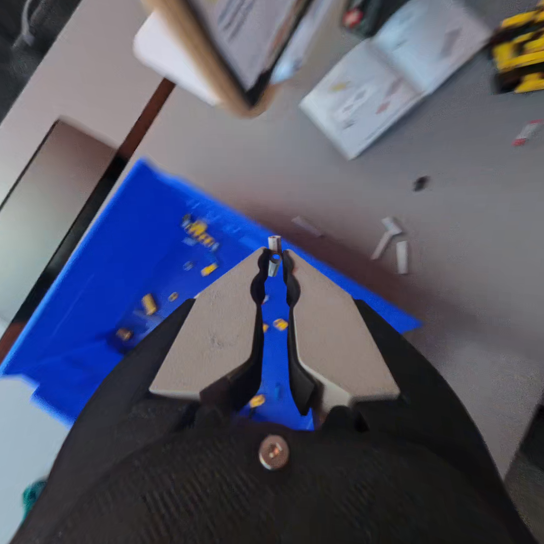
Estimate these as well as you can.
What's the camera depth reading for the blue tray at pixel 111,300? Estimated at 284 millimetres.
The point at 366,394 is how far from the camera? The camera is 63 millimetres from the point at 366,394.
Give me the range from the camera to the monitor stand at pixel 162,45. Close to 339 millimetres.
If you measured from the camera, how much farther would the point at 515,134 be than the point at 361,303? 221 millimetres farther.
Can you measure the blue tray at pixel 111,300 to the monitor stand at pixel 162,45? About 334 millimetres.
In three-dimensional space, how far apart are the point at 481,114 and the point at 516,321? My estimate is 260 millimetres.
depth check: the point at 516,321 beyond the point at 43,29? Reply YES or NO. NO
